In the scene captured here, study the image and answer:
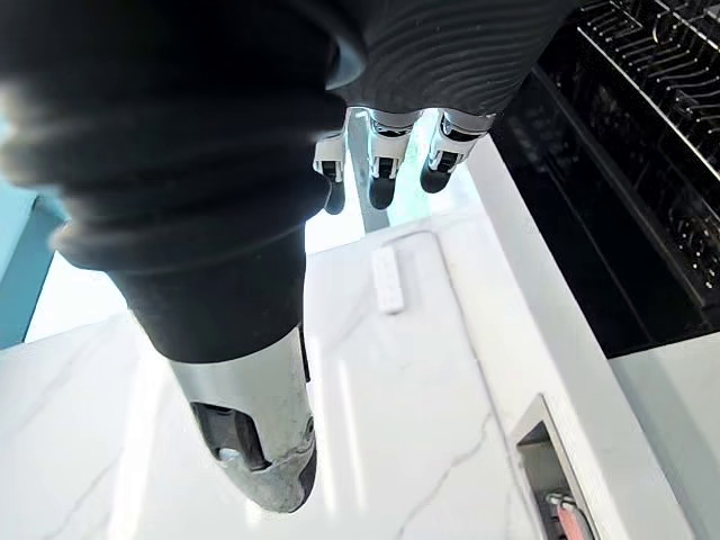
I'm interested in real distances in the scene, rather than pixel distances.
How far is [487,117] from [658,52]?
24.88 inches

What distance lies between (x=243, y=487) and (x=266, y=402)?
1.10 inches

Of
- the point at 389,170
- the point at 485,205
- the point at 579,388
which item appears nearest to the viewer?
the point at 389,170

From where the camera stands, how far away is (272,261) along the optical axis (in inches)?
2.53

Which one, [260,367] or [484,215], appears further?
[484,215]

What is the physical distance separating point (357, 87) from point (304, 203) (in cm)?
5.1

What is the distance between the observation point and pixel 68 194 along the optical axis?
0.166 ft

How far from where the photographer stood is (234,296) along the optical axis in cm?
6.2

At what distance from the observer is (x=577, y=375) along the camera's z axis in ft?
0.93

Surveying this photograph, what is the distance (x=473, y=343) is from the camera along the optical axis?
84.8 centimetres

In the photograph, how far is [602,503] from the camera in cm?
26.0

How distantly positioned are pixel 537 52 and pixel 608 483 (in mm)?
291

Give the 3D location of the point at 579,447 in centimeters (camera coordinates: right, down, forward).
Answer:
(18.7, 13.4, 27.8)

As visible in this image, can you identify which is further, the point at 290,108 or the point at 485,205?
the point at 485,205

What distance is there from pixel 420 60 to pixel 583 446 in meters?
0.31

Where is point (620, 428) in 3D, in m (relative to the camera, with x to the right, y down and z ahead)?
(0.204, 0.109, 0.256)

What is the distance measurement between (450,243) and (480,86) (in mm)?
715

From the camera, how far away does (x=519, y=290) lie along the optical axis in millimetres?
337

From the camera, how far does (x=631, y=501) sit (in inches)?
9.25

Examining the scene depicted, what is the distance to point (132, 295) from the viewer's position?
61 mm

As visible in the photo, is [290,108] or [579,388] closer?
[290,108]

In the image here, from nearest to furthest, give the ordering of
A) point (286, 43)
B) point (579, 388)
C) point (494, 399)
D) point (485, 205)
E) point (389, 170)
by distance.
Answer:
1. point (286, 43)
2. point (389, 170)
3. point (579, 388)
4. point (485, 205)
5. point (494, 399)

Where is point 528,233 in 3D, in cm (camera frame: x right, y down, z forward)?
(18.7, -5.4, 36.1)
